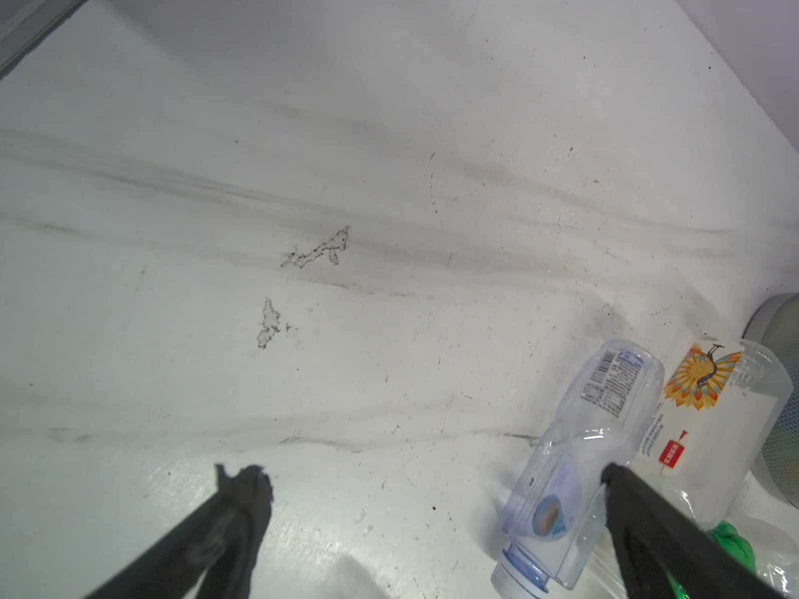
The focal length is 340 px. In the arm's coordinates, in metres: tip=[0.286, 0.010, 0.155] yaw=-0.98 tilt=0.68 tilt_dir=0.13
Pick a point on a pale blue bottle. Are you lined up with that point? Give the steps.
Pale blue bottle: at (591, 431)
Going straight down, the gripper lands at: (371, 401)
Offset right in the image ≈ 0.141 m
Offset up in the image ≈ -0.019 m
Image right, in the arm's axes = (cos(yaw), sin(yaw)) = (cos(-0.98), sin(-0.98)) = (0.557, -0.830)
Image up, in the arm's axes = (-sin(yaw), cos(yaw)) = (0.830, 0.557)
Move = offset right * image right + offset up * image up = 0.141 * (0.557, -0.830) + (-0.019) * (0.830, 0.557) = (0.063, -0.128) m
Target = tip + move = (0.286, 0.010) + (0.063, -0.128) = (0.349, -0.118) m
Distance to move = sqrt(0.063^2 + (-0.128)^2) = 0.143 m
Lined up (within 0.02 m)? 0.143 >= 0.02, so no
